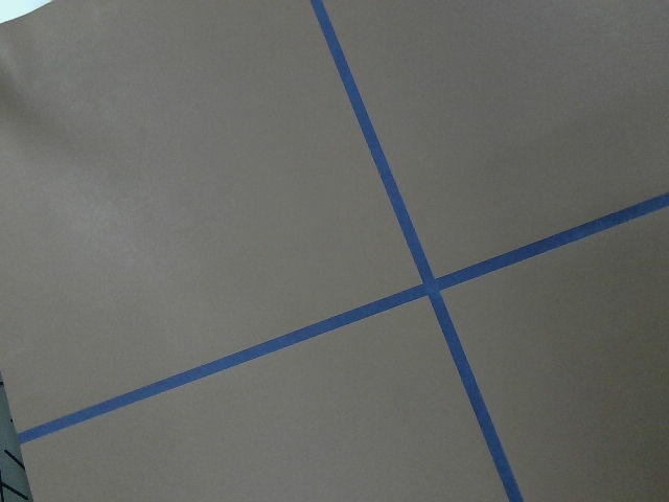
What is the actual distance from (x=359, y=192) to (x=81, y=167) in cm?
25.3

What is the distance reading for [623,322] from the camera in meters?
0.346

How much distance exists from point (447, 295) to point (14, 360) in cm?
37.7

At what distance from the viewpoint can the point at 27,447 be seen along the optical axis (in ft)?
1.360

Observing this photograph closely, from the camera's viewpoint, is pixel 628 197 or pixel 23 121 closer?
pixel 628 197

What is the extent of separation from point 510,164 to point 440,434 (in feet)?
0.689

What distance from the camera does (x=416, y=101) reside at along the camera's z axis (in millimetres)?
402

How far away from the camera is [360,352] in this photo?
0.373 metres

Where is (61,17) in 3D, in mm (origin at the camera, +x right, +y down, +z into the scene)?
(-259, -224, 457)

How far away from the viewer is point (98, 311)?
0.416 metres

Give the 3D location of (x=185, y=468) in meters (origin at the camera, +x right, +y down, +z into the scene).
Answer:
(-0.119, 0.171, 0.388)

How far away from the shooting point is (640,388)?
1.117 ft

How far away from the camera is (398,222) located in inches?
14.78

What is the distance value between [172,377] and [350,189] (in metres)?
0.210

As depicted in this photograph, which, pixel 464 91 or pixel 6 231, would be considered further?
pixel 6 231

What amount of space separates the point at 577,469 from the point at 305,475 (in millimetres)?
197

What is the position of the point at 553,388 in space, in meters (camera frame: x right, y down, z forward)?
(0.157, 0.097, 0.350)

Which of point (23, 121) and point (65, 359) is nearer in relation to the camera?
point (65, 359)

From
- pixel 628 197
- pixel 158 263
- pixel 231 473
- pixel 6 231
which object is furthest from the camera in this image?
pixel 6 231

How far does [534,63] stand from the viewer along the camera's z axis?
0.389 metres

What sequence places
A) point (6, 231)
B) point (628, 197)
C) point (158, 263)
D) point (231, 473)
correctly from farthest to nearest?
point (6, 231) > point (158, 263) > point (231, 473) > point (628, 197)

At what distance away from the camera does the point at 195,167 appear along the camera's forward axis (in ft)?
1.355

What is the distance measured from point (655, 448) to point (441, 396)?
0.149m
